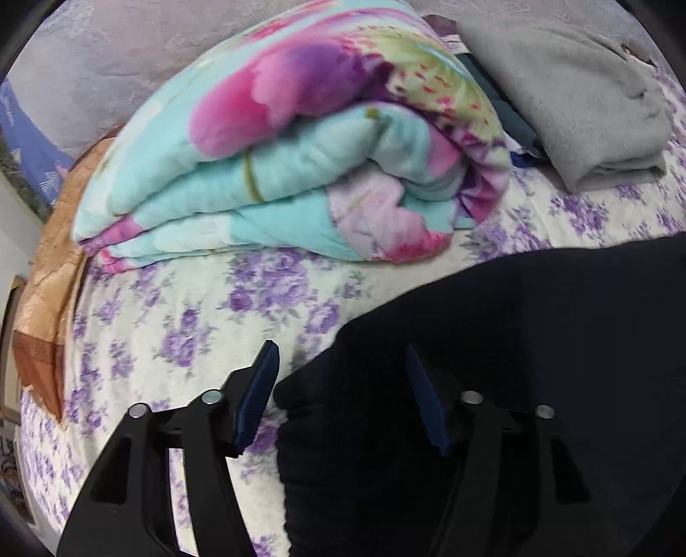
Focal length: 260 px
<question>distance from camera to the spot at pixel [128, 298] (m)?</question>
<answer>0.19</answer>
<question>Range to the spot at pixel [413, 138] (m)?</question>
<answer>0.10</answer>
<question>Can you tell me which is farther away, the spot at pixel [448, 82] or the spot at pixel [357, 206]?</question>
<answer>spot at pixel [357, 206]</answer>
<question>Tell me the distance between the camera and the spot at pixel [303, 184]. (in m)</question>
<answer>0.13</answer>
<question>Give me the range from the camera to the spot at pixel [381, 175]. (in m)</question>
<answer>0.12</answer>
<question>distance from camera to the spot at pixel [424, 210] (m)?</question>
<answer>0.13</answer>
